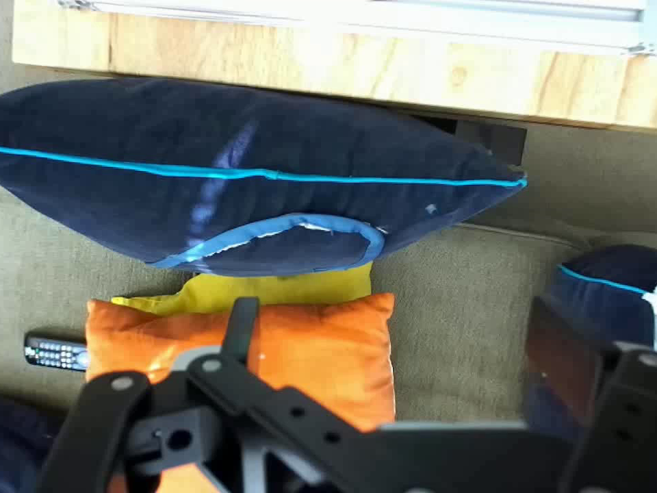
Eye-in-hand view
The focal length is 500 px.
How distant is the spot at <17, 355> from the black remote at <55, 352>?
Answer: 8.3cm
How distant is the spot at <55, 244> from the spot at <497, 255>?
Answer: 65.5cm
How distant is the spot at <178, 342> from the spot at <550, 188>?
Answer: 86.2cm
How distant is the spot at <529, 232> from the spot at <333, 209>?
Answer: 41.7cm
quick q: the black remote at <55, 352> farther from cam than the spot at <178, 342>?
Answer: yes
